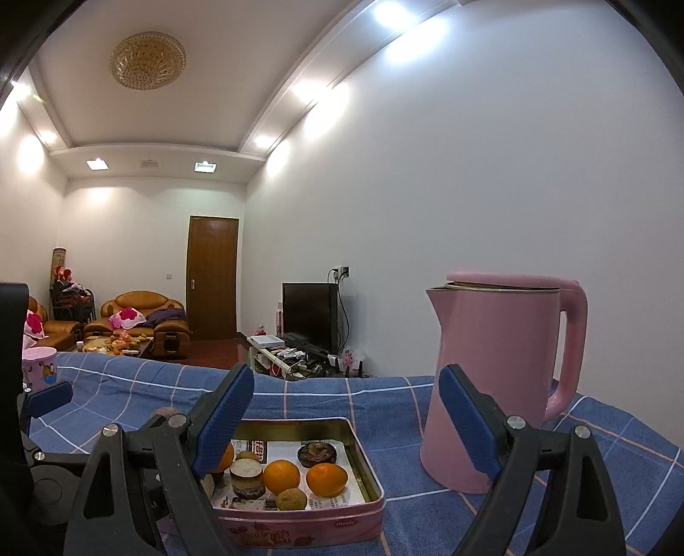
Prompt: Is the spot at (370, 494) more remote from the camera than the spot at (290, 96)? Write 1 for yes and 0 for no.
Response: 0

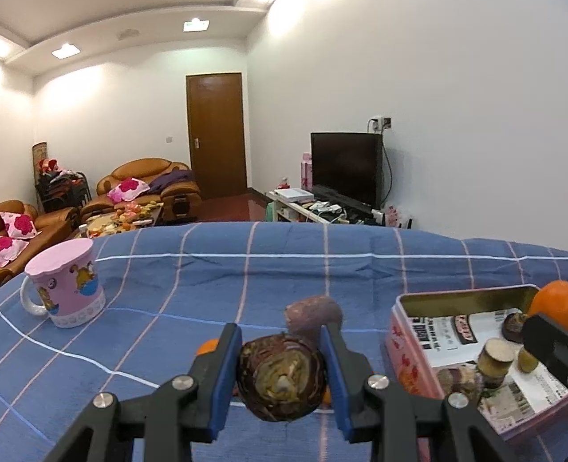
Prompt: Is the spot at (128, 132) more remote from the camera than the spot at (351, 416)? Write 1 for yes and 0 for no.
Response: 1

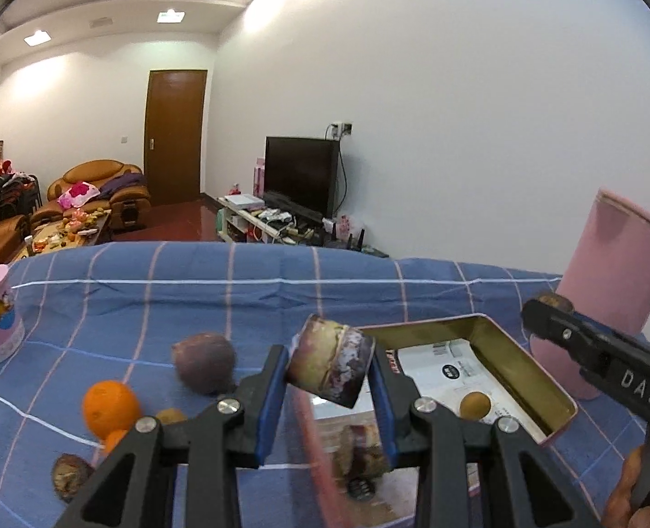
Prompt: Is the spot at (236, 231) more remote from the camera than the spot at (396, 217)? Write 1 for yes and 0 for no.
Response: 1

